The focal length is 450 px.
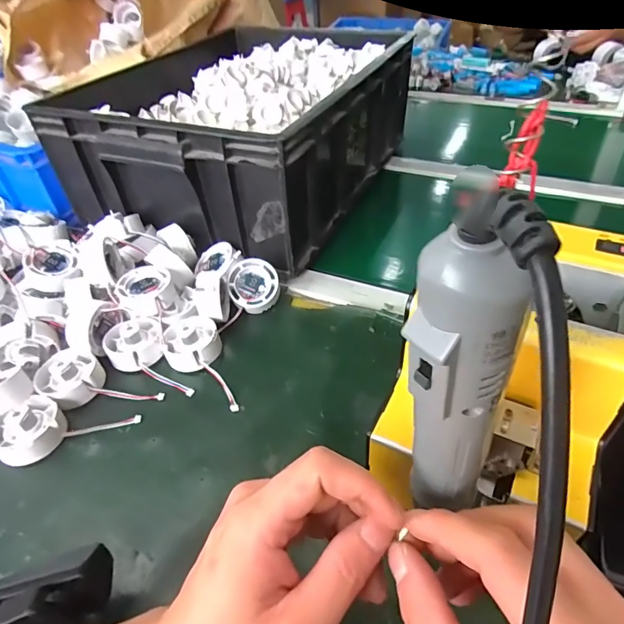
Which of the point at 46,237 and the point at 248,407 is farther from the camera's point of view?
the point at 46,237

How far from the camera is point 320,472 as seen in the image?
0.619 feet

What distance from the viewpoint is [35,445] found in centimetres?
35.9

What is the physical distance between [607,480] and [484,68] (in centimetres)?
97.1

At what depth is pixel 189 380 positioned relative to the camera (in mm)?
427

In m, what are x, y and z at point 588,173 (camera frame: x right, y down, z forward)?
(0.577, -0.289, 0.931)

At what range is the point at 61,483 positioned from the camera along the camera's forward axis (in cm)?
35.1

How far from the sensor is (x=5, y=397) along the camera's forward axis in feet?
1.231

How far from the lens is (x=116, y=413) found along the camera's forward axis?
402 mm

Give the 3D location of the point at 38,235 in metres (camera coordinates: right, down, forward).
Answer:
(-0.354, -0.099, 0.577)

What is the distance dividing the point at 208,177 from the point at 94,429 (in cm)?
27.5

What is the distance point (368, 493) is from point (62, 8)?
1143mm

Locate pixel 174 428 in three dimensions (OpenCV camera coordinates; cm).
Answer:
(-11.8, 10.1, 38.5)

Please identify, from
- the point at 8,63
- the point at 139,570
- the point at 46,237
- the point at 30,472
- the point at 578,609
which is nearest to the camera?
the point at 578,609

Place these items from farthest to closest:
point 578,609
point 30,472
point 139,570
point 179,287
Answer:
point 179,287, point 30,472, point 139,570, point 578,609

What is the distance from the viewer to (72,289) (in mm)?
457

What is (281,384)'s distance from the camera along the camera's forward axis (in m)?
0.414

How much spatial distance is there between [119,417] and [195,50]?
2.107ft

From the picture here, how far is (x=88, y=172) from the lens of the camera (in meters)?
0.551

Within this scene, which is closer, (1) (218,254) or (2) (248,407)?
(2) (248,407)

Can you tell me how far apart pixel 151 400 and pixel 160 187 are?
270 mm

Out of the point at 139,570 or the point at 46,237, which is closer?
the point at 139,570

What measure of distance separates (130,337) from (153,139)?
204mm
